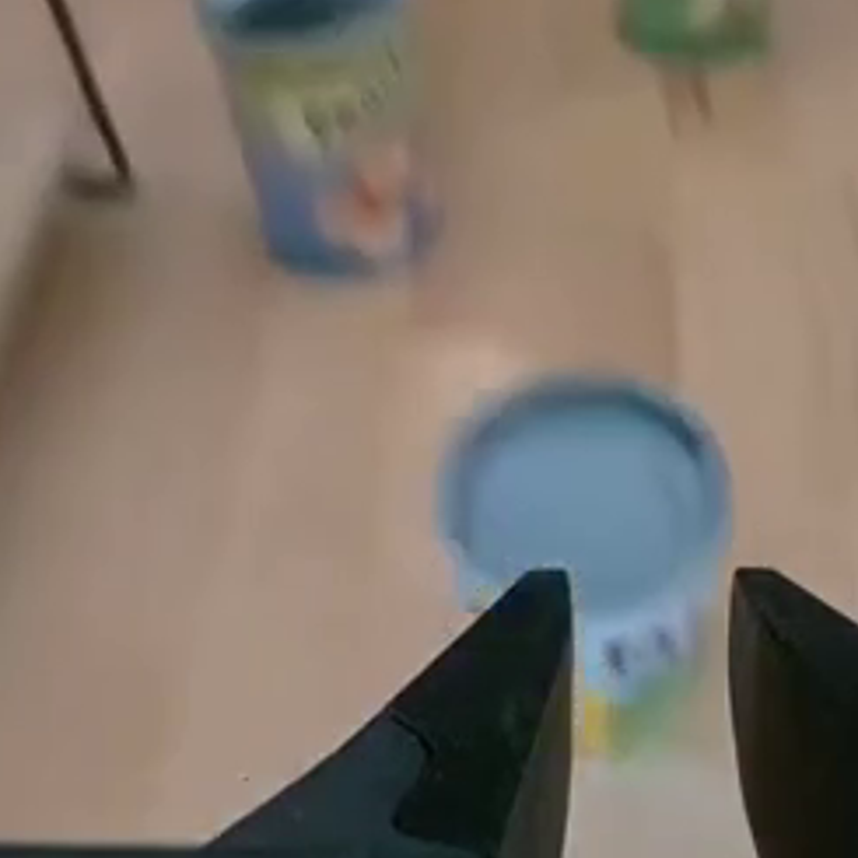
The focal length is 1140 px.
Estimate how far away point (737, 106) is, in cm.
46.4
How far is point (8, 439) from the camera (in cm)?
36.7
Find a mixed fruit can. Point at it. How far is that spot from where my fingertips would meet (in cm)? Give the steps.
Where the fingertips would meet: at (645, 613), depth: about 11.0 cm
Mixed fruit can: at (306, 22), depth: about 36.3 cm
Forward = object depth - fingertip depth = 36.3 - 11.0 = 25.3 cm
Right of the fingertips: about -8.5 cm
Down from the fingertips: about -14.5 cm
Straight-line distance = sqrt(forward^2 + right^2 + down^2) = sqrt(25.3^2 + (-8.5)^2 + (-14.5)^2) = 30.4 cm
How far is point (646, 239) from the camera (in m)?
0.416
